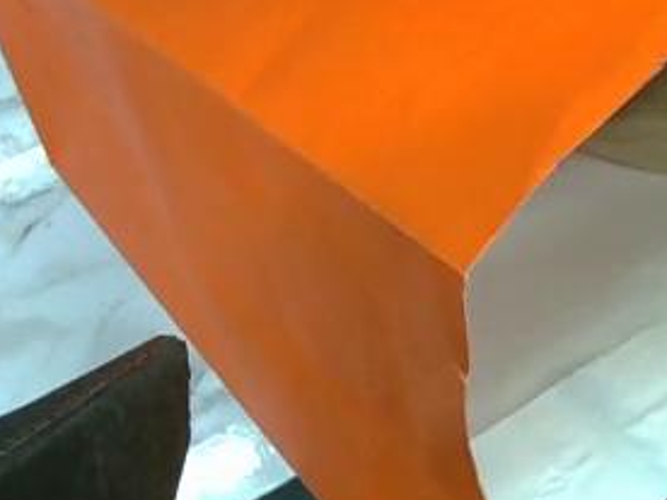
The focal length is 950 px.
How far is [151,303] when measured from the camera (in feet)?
1.357

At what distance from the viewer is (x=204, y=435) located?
0.419 metres

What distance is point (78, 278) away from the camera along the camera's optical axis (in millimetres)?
410

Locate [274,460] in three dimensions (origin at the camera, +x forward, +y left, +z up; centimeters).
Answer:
(42.5, 2.4, -9.2)

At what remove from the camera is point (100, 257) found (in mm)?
411

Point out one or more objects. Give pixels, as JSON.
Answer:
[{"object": "bag", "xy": [375, 8]}]

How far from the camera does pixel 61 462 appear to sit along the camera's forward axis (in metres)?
0.111

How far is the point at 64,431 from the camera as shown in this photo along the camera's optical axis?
0.365 ft

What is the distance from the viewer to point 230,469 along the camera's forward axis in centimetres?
42.1

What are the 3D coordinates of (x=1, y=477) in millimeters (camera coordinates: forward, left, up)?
(98, 32, -22)

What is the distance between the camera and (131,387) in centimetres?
13.0
